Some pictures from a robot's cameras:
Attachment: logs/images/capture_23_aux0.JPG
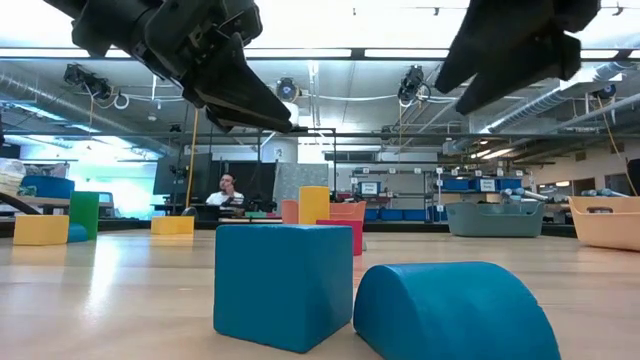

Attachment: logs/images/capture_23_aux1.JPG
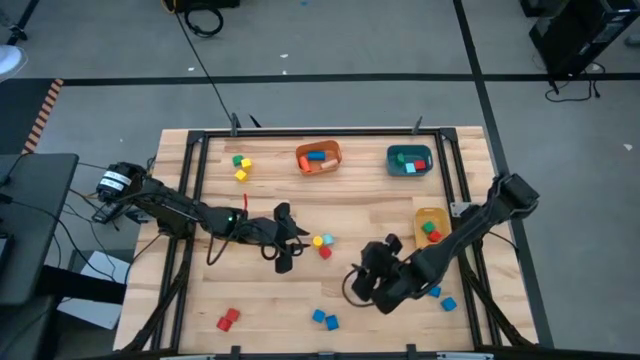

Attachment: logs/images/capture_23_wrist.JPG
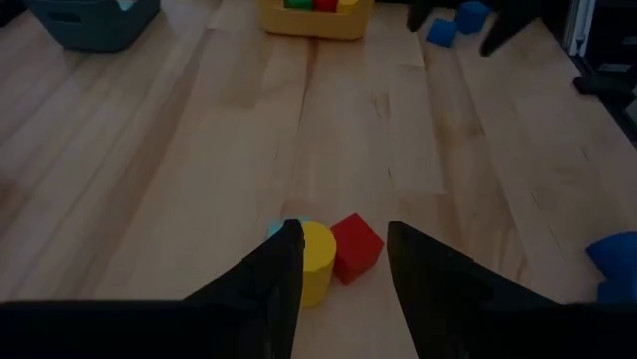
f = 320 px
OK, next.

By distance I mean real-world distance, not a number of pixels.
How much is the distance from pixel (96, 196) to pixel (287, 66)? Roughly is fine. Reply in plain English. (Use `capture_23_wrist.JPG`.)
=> My estimate is 0.23 m.
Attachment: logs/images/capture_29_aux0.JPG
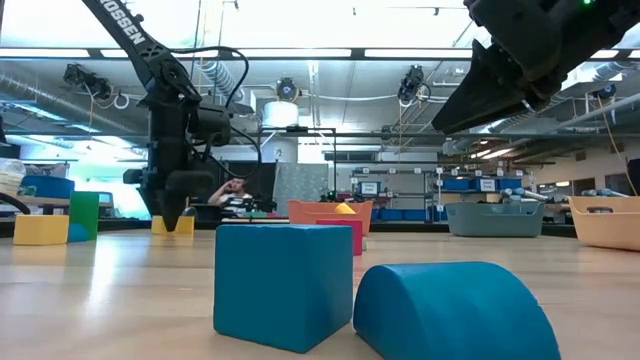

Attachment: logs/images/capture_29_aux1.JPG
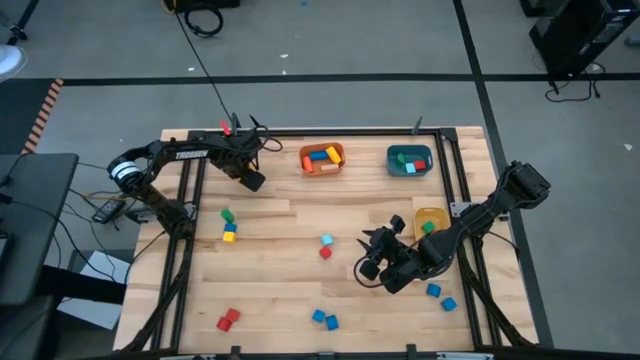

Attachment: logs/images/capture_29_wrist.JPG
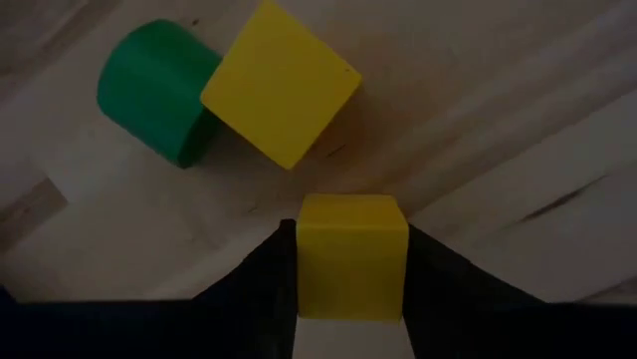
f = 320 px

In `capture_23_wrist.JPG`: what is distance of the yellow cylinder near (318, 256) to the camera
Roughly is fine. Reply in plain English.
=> Its depth is about 0.16 m.
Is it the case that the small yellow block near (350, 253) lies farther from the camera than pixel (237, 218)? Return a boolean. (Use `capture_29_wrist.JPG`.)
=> false
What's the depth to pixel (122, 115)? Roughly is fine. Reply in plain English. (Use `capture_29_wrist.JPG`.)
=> Approximately 0.08 m.
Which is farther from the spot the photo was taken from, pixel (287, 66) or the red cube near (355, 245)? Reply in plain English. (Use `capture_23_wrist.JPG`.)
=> The farther one is pixel (287, 66).
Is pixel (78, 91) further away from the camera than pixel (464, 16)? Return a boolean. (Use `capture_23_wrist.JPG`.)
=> false
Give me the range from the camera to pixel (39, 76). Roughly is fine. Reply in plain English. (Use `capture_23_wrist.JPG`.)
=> I'd say 0.34 m.
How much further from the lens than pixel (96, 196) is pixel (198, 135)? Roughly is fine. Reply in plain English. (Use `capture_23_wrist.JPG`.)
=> Roughly 0.05 m farther from the camera.
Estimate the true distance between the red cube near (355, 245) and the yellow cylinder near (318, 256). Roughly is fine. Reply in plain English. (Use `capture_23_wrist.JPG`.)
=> They're about 0.04 m apart.
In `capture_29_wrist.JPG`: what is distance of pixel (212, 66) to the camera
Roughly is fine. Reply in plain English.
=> Depth: 0.09 m.
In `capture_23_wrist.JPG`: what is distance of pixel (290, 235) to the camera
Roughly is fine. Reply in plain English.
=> About 0.09 m from the camera.
